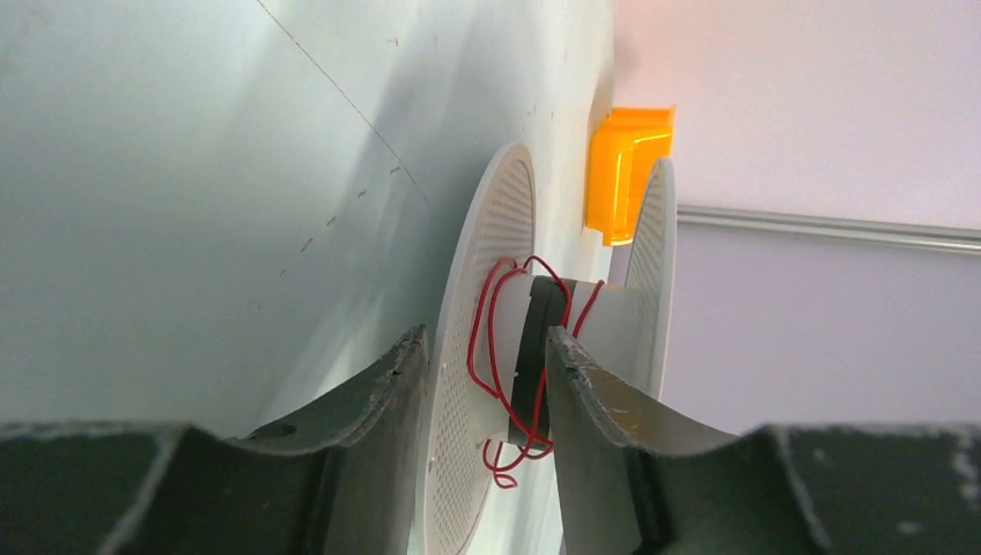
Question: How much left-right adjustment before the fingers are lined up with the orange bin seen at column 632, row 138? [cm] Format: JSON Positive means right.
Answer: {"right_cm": 13.7}

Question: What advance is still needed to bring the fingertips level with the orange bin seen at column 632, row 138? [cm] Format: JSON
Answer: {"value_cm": 33.5}

